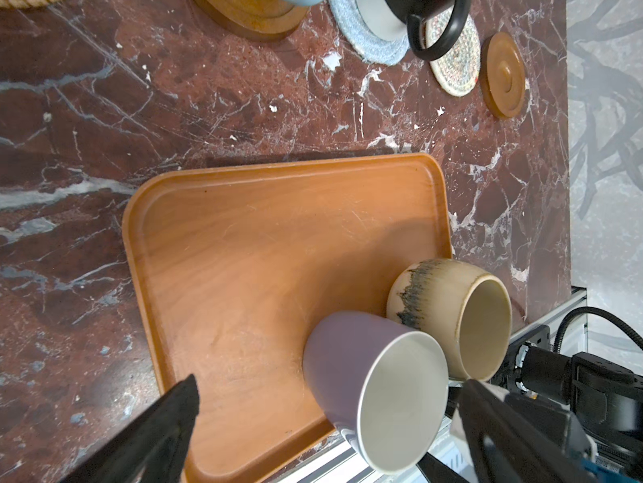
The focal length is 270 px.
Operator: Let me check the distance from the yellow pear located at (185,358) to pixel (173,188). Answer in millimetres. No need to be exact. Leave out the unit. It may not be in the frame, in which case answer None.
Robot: None
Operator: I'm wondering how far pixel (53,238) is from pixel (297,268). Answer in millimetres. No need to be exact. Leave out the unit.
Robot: 155
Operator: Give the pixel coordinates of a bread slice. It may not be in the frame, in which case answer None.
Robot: None
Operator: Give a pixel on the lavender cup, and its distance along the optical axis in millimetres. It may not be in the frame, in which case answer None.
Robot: (344,359), 186 millimetres
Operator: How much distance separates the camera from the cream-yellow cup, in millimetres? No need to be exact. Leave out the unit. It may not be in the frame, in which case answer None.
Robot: 220
